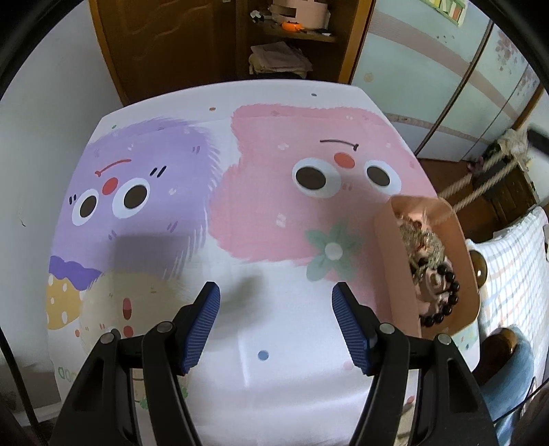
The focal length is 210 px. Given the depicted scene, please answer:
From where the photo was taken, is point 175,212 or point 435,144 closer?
point 175,212

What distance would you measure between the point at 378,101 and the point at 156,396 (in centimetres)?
116.0

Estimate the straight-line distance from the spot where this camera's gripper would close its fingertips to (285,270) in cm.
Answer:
8.9

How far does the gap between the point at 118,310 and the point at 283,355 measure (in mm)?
192

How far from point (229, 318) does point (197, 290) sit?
43 mm

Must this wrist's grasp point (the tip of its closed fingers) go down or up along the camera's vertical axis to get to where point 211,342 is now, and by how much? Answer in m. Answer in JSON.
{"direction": "down", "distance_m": 0.073}

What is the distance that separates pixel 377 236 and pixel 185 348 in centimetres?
24.0

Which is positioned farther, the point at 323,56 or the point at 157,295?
the point at 323,56

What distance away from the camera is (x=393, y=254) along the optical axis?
0.206 meters

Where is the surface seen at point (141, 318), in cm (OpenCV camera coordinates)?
(-14.3, 9.3, 18.4)

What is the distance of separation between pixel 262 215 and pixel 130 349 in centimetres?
19.8

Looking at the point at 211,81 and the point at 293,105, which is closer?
the point at 293,105

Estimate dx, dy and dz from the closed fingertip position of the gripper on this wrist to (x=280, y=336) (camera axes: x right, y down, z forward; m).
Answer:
(0.007, 0.067, 0.059)

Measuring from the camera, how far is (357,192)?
26.7cm

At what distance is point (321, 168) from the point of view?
10.99 inches

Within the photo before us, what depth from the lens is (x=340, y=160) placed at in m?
0.290

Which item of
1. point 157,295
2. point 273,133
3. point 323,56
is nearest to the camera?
point 157,295

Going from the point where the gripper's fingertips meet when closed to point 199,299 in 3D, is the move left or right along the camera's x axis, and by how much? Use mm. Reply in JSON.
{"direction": "left", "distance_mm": 37}

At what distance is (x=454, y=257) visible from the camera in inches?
8.47

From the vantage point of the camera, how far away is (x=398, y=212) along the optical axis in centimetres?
24.9

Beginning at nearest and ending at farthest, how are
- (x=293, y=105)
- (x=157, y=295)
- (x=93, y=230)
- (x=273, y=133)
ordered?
(x=157, y=295), (x=93, y=230), (x=273, y=133), (x=293, y=105)

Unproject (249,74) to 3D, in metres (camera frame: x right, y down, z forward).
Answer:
(-0.151, -1.028, 1.089)

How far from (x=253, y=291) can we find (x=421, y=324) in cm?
20.5

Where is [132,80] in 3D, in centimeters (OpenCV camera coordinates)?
(-92.7, -100.4, 88.1)

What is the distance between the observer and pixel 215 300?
11.2 cm

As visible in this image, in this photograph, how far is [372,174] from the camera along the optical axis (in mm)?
284

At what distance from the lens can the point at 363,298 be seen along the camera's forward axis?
0.687 feet
